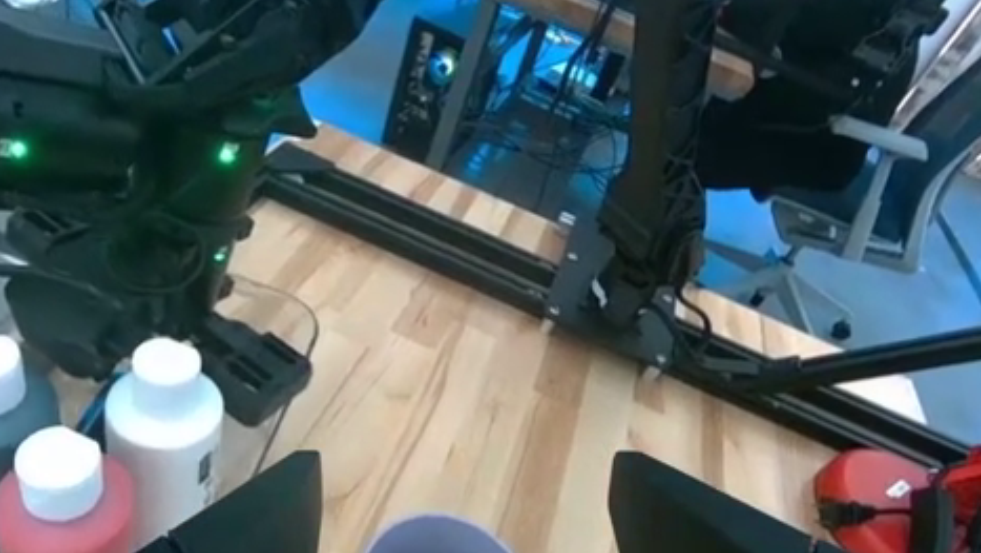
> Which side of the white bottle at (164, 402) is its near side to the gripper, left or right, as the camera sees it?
right
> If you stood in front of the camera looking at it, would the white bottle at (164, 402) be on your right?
yes
